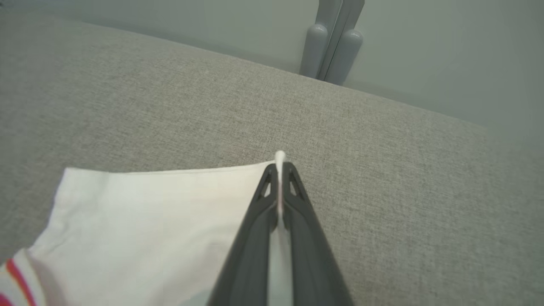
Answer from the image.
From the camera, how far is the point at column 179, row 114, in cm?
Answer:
15.0 cm
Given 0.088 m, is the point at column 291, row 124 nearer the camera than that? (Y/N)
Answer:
N
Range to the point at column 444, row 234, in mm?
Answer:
127 mm
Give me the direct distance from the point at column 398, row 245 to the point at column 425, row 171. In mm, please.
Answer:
61 mm
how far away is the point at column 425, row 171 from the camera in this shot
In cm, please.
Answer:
14.9 cm
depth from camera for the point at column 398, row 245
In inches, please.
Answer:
4.8 in
